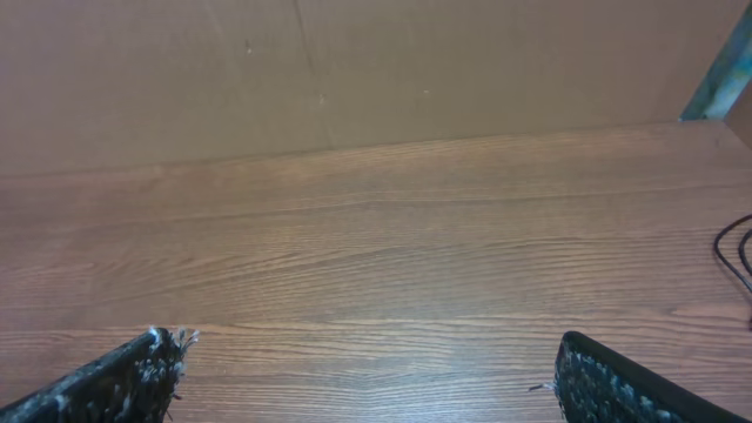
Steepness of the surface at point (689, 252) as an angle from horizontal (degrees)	0
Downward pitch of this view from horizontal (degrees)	49
